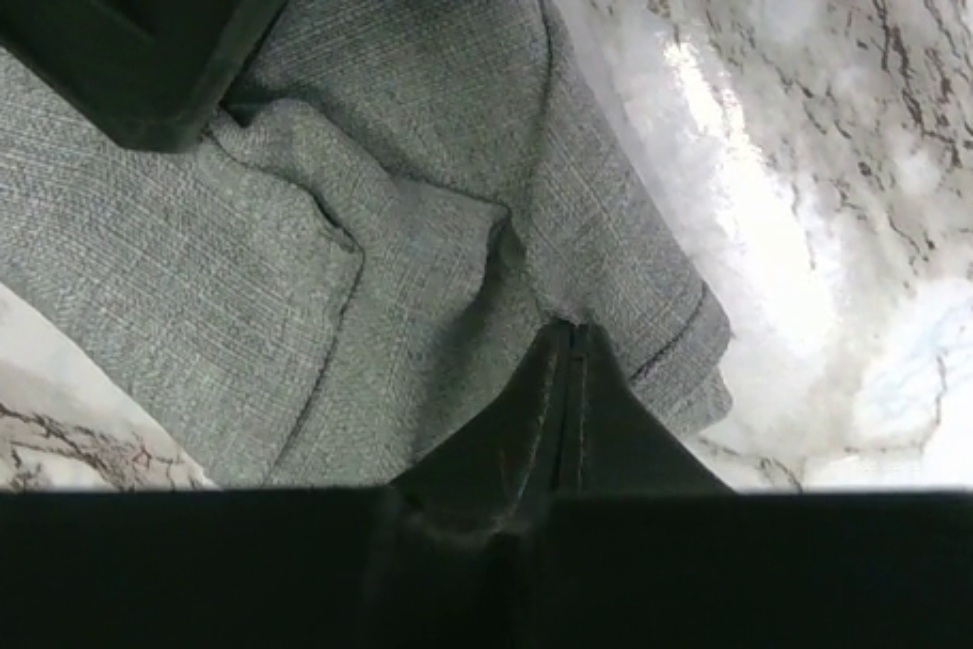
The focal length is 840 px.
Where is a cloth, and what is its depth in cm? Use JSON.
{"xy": [316, 289], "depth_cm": 14.2}
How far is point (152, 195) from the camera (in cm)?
13.9
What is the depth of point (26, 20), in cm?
10.7
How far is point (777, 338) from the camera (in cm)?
17.3
